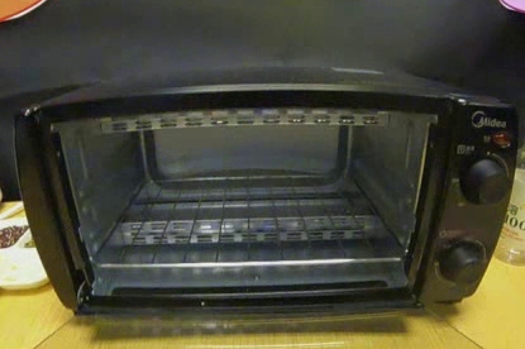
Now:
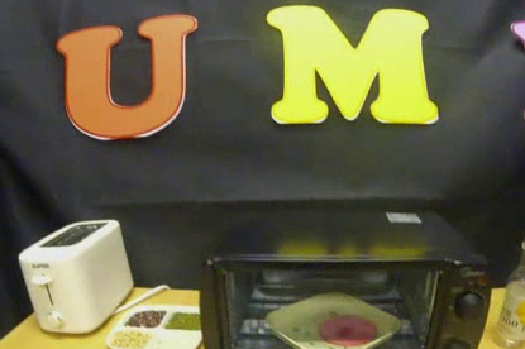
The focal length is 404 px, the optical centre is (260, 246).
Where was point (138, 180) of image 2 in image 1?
[10, 69]
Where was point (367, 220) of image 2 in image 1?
[301, 74]
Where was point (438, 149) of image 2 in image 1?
[390, 23]
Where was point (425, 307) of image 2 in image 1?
[408, 188]
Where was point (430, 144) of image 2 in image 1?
[380, 17]
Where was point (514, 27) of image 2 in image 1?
out of view
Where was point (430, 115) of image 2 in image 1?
out of view
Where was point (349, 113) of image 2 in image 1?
out of view
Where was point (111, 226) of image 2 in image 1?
out of view
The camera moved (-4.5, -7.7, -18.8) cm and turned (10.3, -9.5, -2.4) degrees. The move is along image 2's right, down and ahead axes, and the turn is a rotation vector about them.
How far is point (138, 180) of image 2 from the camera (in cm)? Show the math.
In image 1: (10, 69)
Lens distortion: too large to triangulate
Depth by eye ≈ 77.4 cm
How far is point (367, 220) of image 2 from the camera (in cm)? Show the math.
In image 1: (301, 74)
Lens distortion: too large to triangulate
Depth by eye ≈ 55.7 cm
